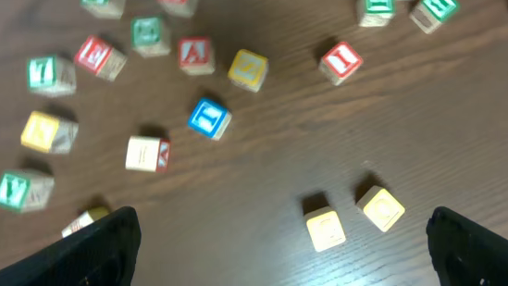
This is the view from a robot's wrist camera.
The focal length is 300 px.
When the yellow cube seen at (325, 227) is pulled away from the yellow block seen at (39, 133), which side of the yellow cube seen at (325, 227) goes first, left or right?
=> right
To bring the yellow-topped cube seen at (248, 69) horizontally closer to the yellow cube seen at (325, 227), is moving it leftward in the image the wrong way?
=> yes
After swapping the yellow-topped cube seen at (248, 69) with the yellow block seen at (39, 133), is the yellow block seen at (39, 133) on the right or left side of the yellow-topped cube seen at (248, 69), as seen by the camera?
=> right
